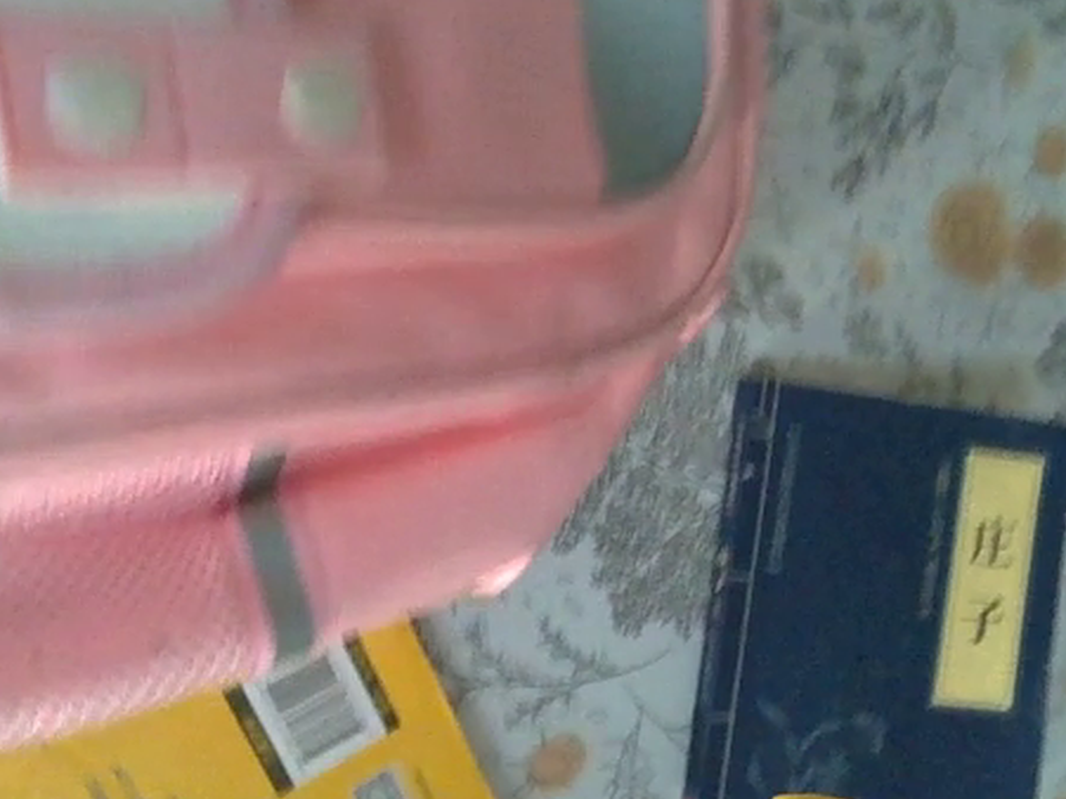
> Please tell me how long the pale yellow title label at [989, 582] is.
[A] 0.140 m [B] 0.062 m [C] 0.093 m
C
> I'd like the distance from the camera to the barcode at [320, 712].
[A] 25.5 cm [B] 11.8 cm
A
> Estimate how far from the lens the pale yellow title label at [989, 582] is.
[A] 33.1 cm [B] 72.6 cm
A
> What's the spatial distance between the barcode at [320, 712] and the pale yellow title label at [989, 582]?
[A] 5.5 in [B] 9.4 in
B
